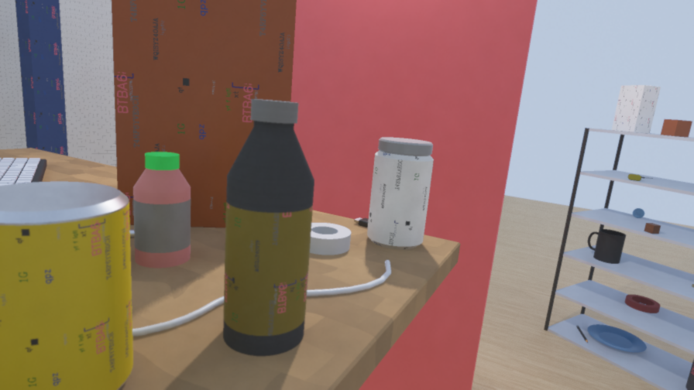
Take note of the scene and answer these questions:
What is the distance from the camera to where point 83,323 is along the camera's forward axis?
8.14 inches

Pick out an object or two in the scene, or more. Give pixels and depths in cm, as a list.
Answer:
- jar (400, 193): 49.2 cm
- bottle (268, 235): 26.2 cm

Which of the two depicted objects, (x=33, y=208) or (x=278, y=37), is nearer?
(x=33, y=208)

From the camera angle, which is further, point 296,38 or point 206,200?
point 296,38

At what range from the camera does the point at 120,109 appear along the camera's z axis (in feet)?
1.592

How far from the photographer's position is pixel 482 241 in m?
0.881

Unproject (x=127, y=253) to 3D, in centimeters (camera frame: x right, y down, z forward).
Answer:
(-12.0, 3.2, 23.0)

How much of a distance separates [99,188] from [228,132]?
0.925 feet

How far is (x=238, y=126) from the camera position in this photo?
51.1 cm

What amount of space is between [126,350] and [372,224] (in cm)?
32.7

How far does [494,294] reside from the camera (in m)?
2.062

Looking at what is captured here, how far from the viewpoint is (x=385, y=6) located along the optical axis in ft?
2.949

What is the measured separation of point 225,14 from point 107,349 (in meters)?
0.387

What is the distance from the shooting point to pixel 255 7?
0.484 metres

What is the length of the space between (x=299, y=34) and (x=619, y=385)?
4.965 ft

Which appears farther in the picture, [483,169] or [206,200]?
[483,169]

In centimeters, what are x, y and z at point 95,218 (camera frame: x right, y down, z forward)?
(-12.0, 1.1, 20.2)

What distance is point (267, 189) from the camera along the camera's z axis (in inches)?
10.08
